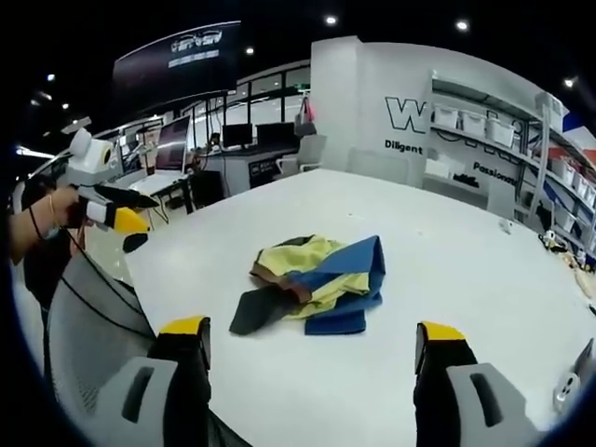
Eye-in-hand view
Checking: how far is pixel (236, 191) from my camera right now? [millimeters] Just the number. 2367
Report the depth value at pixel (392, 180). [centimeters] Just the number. 115.9
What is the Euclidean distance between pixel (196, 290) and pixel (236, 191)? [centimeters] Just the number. 227.1
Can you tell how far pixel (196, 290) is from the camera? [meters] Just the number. 0.316
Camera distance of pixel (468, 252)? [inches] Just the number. 16.6
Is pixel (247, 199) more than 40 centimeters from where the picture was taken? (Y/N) Y
